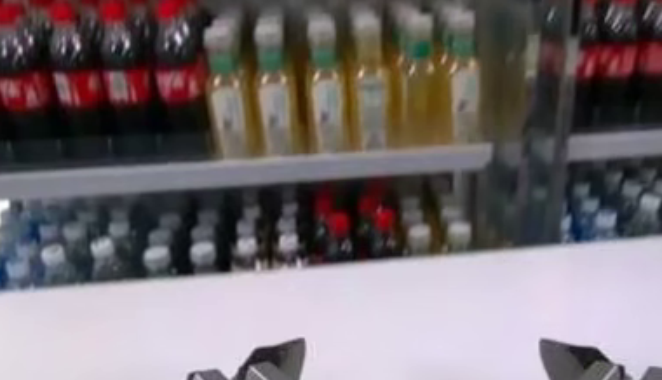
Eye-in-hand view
estimated depth of the spot at pixel (370, 81) = 879 mm
distant one of the spot at pixel (596, 234), the spot at pixel (567, 326) = The spot at pixel (596, 234)
shallower of the spot at pixel (267, 61) and the spot at pixel (574, 304) = The spot at pixel (574, 304)
the spot at pixel (574, 304)–the spot at pixel (370, 81) distance = 567 mm
the spot at pixel (70, 213) z-depth = 1103 mm
distance from camera to the spot at pixel (387, 278) = 426 mm
